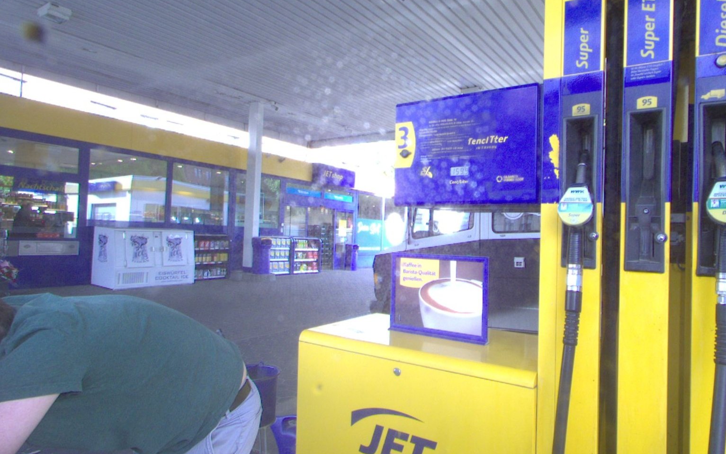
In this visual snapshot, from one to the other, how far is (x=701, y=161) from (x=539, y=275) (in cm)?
424

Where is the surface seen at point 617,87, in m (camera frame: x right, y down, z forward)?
(0.73, -0.38, 1.25)

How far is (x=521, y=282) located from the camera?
17.2 ft

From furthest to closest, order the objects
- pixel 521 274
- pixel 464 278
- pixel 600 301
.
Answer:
pixel 464 278 > pixel 521 274 > pixel 600 301

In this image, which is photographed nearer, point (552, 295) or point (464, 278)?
point (552, 295)

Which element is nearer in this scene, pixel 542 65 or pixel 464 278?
pixel 542 65

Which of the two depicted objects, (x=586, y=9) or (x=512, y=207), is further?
(x=512, y=207)

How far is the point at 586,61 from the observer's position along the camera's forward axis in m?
1.11

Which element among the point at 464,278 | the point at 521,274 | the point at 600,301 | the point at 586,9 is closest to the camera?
the point at 586,9

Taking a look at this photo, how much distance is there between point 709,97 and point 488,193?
0.63 metres

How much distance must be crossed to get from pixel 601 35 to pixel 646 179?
1.41 ft

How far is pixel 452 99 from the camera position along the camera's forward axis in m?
1.37

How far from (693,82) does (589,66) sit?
8.8 inches

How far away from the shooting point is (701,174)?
3.37 feet

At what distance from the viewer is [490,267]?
5.43 m

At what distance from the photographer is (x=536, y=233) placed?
135cm

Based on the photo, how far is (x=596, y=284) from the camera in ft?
15.5

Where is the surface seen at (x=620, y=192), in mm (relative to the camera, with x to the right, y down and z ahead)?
(635, -81, 1085)

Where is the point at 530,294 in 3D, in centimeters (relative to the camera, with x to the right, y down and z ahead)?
(197, 73, 516)

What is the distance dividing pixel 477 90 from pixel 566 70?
27 centimetres

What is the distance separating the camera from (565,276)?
4.86 meters

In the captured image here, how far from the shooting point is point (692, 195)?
100 cm

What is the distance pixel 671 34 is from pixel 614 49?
0.64ft
